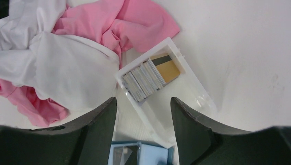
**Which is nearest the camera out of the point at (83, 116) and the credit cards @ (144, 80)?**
The point at (83, 116)

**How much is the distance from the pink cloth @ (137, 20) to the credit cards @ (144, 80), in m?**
0.150 m

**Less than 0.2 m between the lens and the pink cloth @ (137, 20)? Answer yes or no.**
No

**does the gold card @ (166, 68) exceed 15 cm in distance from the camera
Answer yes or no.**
Yes

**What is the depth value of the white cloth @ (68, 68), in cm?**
28.6 cm

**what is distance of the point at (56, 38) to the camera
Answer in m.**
0.289 m

